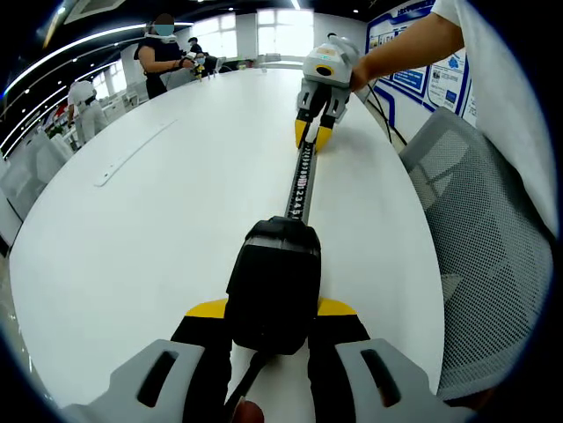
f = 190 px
Camera-to-pixel <141, 308> range in m? Reply in plain English.

The image puts pixel <141, 308> at a depth of 0.133 metres.

Camera-to-pixel <342, 240> range in m? Reply in plain English.

The image puts pixel <342, 240> at a depth of 0.198 metres.

Camera-to-pixel <149, 196> range in m? Reply in plain English.

The image puts pixel <149, 196> at a depth of 0.238 metres.

Camera-to-pixel <286, 143> range in m? Reply in plain English.

The image puts pixel <286, 143> at a depth of 0.332 metres.

Camera-to-pixel <276, 73> range in m? Reply in plain English.

The image puts pixel <276, 73> at a depth of 1.110 metres.

